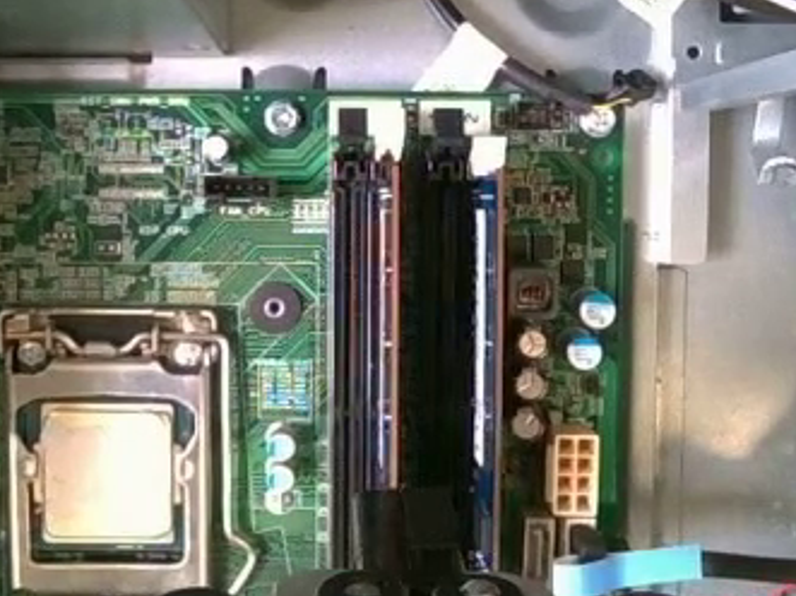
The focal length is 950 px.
To put the square silver processor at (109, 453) at the image centre by sliding the object itself, should it move right or left?

Right

If this photo were rotated a quarter turn clockwise, which part would the CPU socket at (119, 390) end up in, top or bottom?

Top

